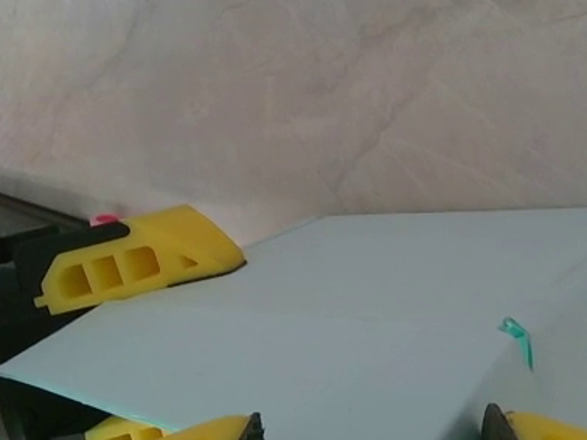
1. Next: the surface at 50,100 or the surface at 222,308, which is closer to the camera? Tell me briefly.
The surface at 222,308.
2. Need depth of the surface at 356,174 from the camera. Measure in cm. Tell me briefly.
26.5 cm or so.
3. Depth comparison between the surface at 362,67 and the surface at 471,406: which is farther? Answer in a sentence.
The surface at 362,67, it's more distant.
4. How far are the surface at 356,174 and the surface at 511,8 from each other? Measure in cm. Tell me briefly.
Around 9.8 cm.
5. Let me know the depth of the surface at 103,263. Measure in cm. Tell me briefly.
About 21.0 cm.
6. How far is the surface at 222,308 from the surface at 362,67? Measure in cm. Tell me briefly.
~12.3 cm
